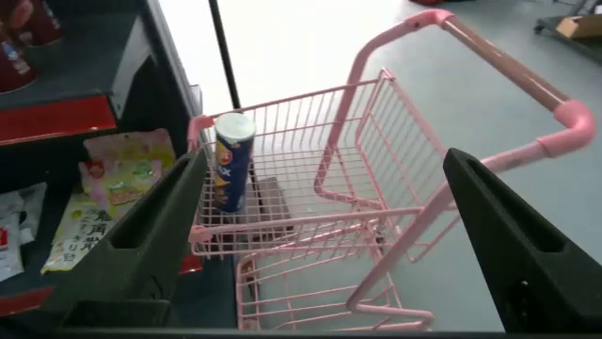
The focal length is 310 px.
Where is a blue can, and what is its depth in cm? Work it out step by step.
Location: (232, 162)
Edge pixels: (217, 163), (249, 163)
Apparent size = 249 − 217 = 32 px
Real size ≈ 5.5 cm
Depth = focal length × real size / apparent size = 310 × 5.5 / 32 = 53.3 cm
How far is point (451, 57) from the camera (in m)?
2.398
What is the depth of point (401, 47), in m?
2.500
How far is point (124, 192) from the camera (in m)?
0.630
